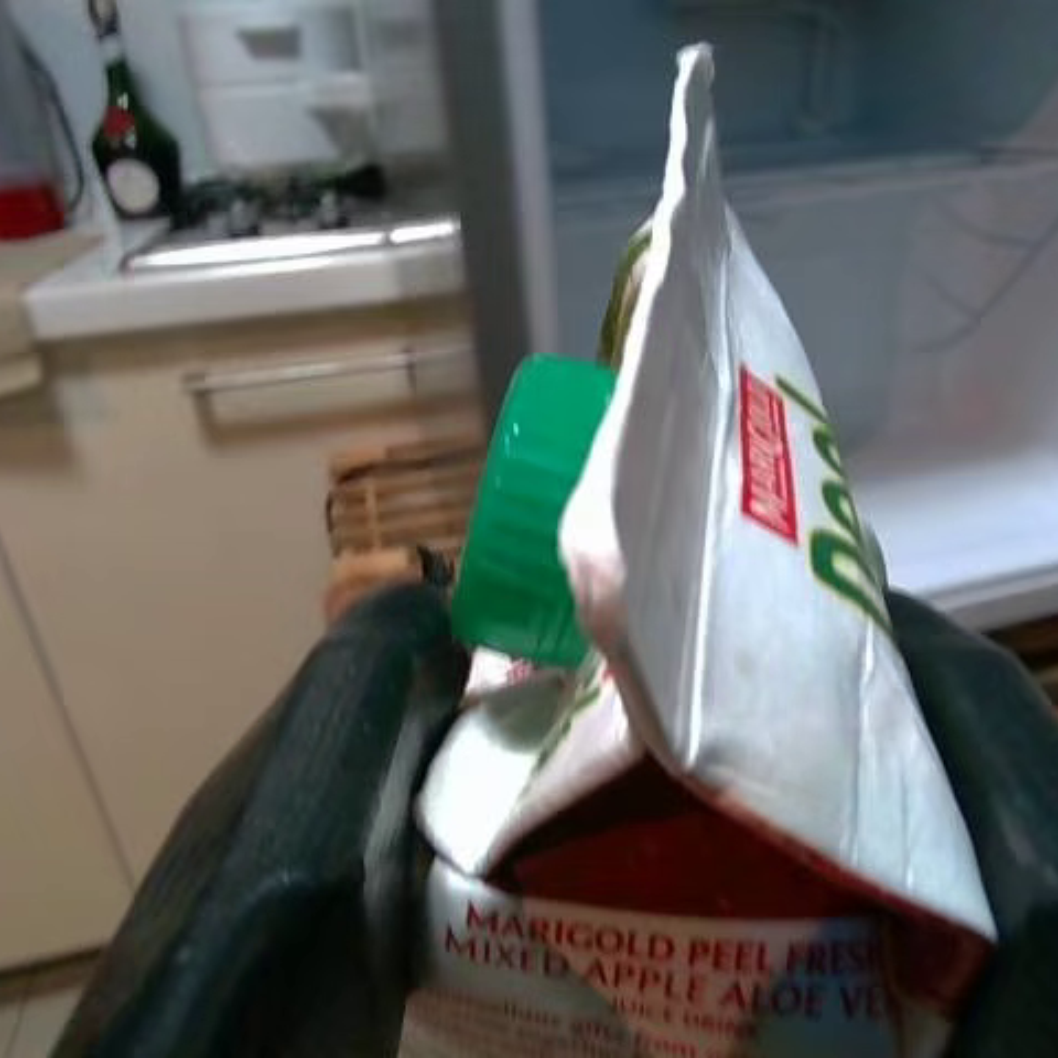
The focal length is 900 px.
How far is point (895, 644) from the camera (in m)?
0.070
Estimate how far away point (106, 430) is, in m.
0.753
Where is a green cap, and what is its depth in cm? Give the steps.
Pixel: (510, 607)
Edges: (517, 655), (547, 357)
Span in pixels = √((547 - 517)² + (655 - 357)²) = 300 px
True span ≈ 2.9 cm
Depth = focal length × true span / span in pixels = 900 × 2.9 / 300 = 8.7 cm
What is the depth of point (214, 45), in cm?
91.3
